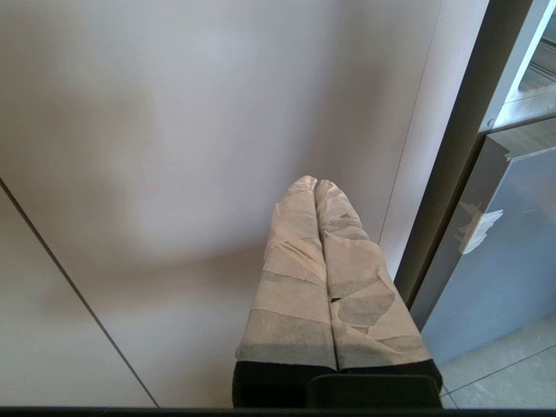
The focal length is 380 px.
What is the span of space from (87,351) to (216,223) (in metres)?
0.277

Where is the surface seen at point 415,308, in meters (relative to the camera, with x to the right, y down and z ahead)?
(0.286, 0.209, 0.777)

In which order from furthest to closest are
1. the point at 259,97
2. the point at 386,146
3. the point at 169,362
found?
1. the point at 169,362
2. the point at 386,146
3. the point at 259,97

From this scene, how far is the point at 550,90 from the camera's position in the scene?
517 mm

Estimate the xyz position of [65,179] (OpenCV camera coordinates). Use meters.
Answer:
(-0.191, -0.026, 0.341)

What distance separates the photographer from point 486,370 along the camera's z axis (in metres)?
1.058

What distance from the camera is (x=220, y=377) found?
0.781 m

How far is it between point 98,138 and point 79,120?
0.072ft

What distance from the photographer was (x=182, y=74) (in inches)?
12.62

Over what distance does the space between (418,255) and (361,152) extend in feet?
1.089

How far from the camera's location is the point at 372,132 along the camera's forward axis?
0.463 m

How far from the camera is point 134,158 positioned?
35.5cm

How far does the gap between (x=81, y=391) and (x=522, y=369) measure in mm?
1130

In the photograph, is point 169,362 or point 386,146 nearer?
point 386,146

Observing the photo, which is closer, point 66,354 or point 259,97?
point 259,97

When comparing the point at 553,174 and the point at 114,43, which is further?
the point at 553,174

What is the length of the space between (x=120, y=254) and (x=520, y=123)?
0.562 m

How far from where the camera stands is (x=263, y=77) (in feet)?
1.165

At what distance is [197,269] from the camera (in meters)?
0.498

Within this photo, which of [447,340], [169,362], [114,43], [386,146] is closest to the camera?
[114,43]

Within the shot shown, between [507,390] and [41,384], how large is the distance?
3.661 ft

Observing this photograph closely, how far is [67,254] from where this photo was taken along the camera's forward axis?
39.7cm

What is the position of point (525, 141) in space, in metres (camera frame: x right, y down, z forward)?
(0.331, -0.090, 0.499)
